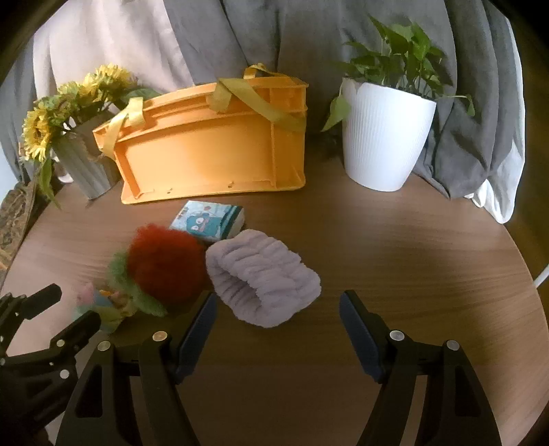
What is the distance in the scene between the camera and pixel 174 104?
17.7cm

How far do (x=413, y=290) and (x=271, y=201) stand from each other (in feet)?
0.64

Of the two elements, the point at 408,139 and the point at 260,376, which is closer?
the point at 260,376

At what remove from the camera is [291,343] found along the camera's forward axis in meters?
0.15

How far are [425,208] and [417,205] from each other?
0.01 meters

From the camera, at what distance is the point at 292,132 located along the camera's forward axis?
22.5 cm

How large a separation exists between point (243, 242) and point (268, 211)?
0.10m

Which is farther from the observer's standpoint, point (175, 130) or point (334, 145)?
point (334, 145)

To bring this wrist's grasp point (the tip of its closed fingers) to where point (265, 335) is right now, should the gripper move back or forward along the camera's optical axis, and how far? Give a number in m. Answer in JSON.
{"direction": "forward", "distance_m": 0.025}

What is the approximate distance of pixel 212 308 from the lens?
101mm

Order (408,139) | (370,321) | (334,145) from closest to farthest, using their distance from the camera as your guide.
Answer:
(370,321), (408,139), (334,145)

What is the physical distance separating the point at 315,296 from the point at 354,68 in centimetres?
24.6

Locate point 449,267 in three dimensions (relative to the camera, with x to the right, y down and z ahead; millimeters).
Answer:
(200, 36, 187)

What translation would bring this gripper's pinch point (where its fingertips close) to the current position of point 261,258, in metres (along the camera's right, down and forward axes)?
(-0.012, -0.021, 0.015)

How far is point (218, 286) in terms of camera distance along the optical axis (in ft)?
0.53

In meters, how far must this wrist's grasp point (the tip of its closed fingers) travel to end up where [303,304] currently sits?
0.02

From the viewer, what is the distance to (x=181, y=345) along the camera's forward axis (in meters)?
0.07

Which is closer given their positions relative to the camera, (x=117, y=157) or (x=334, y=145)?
(x=117, y=157)

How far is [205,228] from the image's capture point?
199mm

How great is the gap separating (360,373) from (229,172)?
0.26 m

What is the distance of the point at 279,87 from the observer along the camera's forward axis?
17.0 cm

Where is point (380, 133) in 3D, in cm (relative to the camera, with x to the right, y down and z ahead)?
(12.5, -12.6, 21.6)

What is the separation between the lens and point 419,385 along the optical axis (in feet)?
0.36

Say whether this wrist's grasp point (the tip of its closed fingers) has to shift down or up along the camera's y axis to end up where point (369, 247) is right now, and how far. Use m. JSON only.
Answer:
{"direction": "up", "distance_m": 0.024}

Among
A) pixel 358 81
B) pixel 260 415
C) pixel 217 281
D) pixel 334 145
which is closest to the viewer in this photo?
pixel 260 415

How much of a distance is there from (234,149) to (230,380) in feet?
0.78

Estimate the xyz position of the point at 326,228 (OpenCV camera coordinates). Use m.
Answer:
(0.053, -0.009, 0.233)
